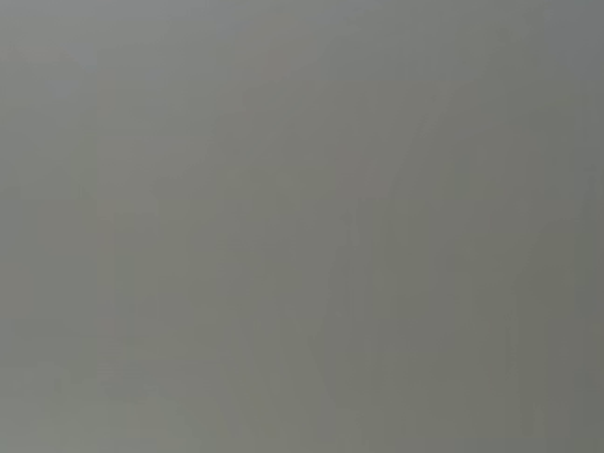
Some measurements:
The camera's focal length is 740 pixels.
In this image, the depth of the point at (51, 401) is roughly 58.4 cm.
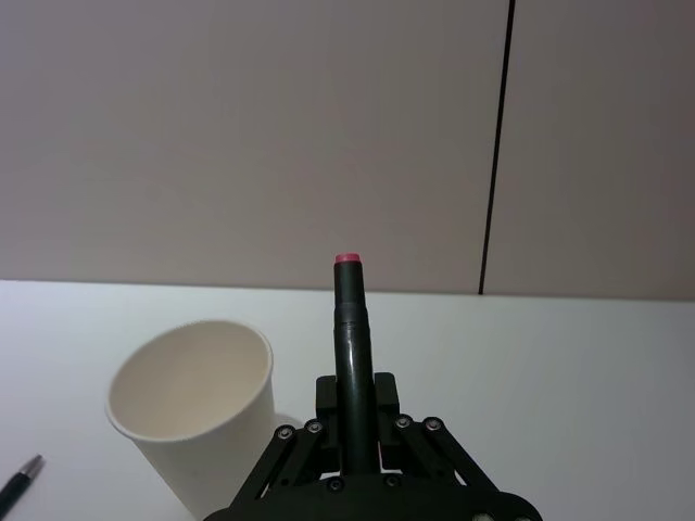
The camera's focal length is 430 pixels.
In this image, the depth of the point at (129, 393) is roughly 24.6 cm.
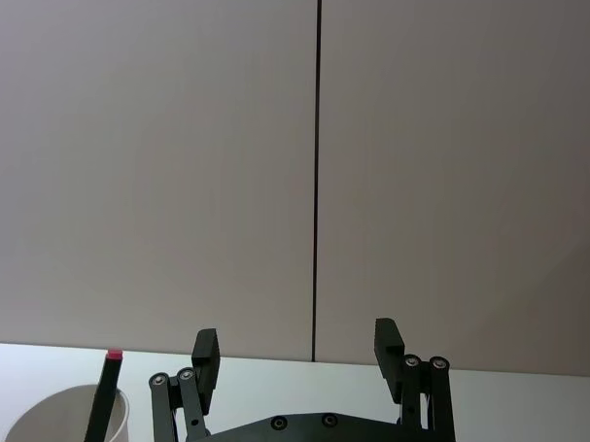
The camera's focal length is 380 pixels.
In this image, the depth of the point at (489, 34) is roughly 36.0 cm.
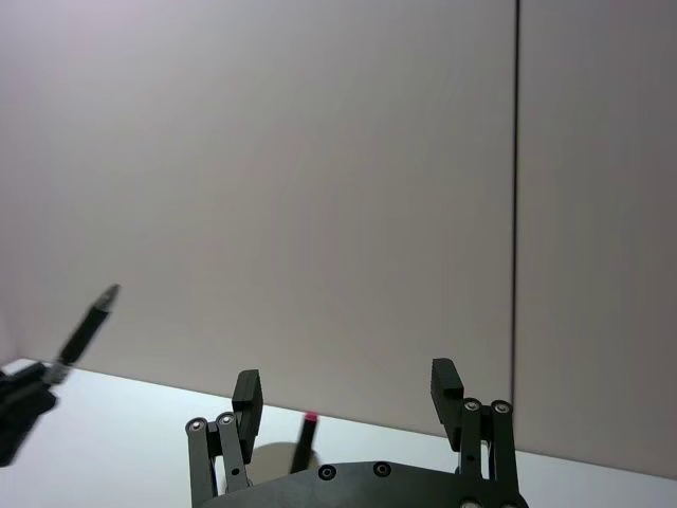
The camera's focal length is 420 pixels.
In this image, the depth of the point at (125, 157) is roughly 61.0 cm.
